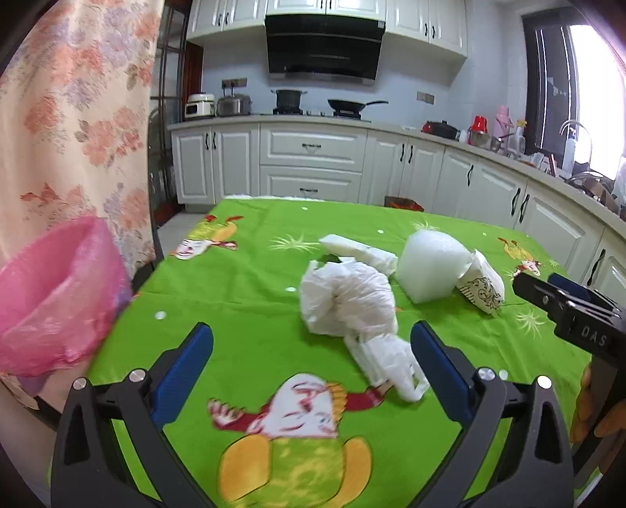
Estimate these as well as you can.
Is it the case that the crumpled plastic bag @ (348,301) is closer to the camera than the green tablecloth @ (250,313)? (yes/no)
Yes.
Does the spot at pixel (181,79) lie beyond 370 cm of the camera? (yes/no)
No.
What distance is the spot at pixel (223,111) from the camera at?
Around 1.587 m.
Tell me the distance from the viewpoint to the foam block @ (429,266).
Around 0.226 m.
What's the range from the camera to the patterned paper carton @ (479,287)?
Around 0.229 m.
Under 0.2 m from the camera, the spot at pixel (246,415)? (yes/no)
Yes.
